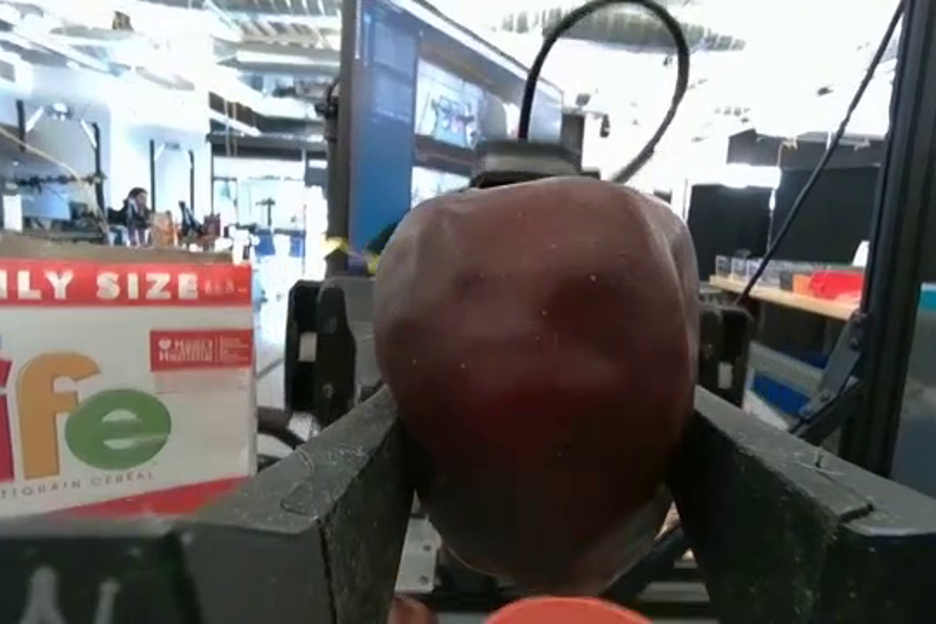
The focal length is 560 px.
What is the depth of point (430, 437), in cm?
9.1
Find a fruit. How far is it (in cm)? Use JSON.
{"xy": [539, 278], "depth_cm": 8.3}
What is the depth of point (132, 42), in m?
4.275
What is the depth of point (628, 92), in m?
4.570
